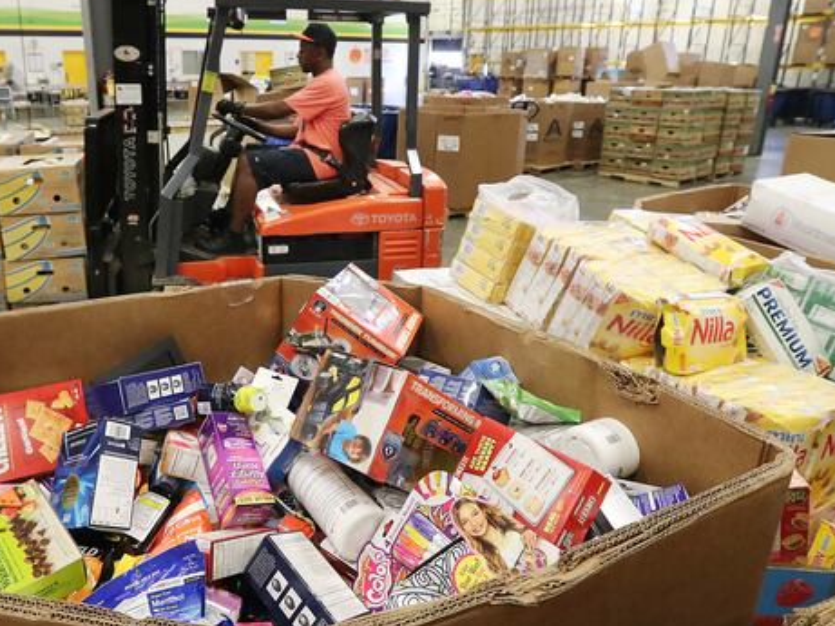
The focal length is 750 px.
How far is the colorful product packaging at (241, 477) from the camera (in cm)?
156.0
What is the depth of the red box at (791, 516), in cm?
163.5
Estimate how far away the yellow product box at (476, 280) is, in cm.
261.6
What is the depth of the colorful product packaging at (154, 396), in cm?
180.3
